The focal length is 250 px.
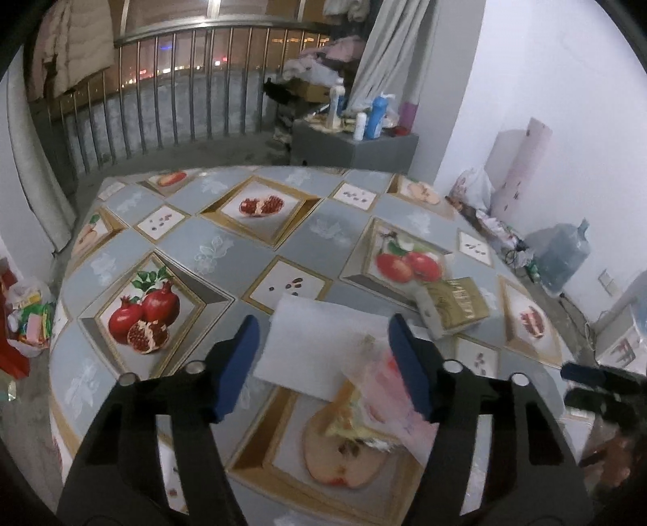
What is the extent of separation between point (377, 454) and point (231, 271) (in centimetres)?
21.8

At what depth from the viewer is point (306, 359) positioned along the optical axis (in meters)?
0.19

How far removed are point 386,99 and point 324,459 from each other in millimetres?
1024

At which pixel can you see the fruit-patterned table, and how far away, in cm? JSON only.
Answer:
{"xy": [210, 251], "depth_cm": 26.1}

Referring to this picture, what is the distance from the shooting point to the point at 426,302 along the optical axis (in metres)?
0.23

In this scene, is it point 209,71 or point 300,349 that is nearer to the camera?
point 300,349

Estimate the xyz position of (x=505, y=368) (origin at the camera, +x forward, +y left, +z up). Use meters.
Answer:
(0.197, -0.196, -0.121)

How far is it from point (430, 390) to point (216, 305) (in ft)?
0.66

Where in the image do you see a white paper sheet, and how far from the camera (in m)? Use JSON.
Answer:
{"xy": [320, 344], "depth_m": 0.204}

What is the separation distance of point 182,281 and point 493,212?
65.39 inches

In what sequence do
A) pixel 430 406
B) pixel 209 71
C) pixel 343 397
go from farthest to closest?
pixel 209 71 → pixel 343 397 → pixel 430 406

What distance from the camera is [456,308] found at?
21.5 centimetres

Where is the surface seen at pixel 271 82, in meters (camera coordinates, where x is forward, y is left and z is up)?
(1.355, 0.365, 1.183)

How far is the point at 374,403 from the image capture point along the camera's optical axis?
5.92 inches

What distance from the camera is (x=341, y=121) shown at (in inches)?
35.71

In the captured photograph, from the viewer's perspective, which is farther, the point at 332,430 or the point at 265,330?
the point at 265,330

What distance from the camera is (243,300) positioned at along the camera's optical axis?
22.4 cm

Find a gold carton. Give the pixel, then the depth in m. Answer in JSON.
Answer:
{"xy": [453, 306], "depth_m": 0.216}

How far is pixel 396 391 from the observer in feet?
0.52

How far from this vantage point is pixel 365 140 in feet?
2.84
